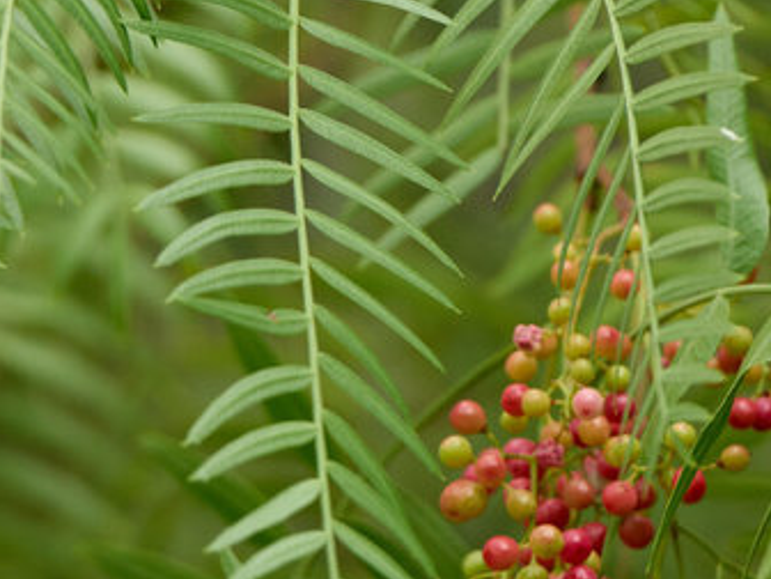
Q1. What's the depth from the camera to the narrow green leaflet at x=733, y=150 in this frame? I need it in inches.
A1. 18.5

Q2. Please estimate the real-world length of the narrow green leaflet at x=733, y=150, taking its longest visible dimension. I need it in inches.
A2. 1.6

